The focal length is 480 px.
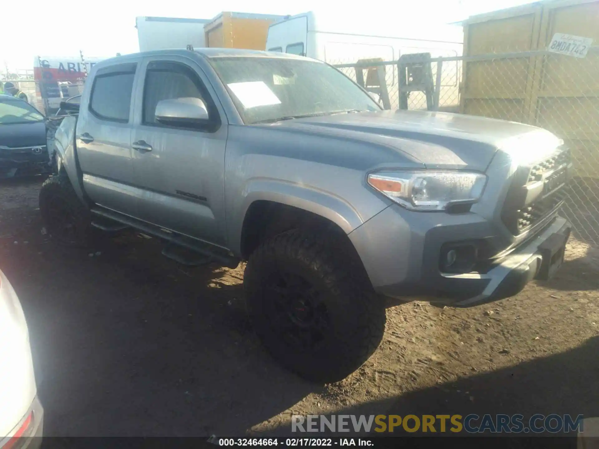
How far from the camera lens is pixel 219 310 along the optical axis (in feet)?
12.0

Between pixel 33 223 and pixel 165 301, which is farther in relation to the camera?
pixel 33 223

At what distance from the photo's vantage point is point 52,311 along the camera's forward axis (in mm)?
3645

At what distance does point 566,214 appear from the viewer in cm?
551

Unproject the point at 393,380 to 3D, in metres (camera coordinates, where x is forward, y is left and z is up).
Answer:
(2.79, -0.55, -0.91)

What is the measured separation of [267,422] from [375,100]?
267cm

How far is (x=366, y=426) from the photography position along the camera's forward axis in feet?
8.07

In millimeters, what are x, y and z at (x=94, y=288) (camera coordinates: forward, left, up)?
(4066, 1746, -549)

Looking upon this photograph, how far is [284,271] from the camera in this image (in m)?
2.64

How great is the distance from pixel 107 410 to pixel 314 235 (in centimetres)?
146

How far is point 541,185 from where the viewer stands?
2.55 m

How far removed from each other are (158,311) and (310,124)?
6.16 feet

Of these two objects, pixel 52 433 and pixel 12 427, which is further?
pixel 52 433

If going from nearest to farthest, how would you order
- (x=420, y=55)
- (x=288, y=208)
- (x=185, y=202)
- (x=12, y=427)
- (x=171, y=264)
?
(x=12, y=427) < (x=288, y=208) < (x=185, y=202) < (x=171, y=264) < (x=420, y=55)

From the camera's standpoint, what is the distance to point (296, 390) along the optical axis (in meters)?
2.72

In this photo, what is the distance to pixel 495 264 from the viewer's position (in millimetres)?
2309

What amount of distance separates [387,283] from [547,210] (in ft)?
3.98

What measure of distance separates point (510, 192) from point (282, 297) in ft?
4.40

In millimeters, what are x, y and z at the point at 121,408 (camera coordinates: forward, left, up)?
(2576, 961, -995)

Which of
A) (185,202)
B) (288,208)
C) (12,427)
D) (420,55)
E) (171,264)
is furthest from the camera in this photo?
(420,55)

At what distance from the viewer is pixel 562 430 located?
2.39m

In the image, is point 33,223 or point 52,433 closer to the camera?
point 52,433

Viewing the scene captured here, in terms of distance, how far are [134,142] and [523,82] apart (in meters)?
4.70
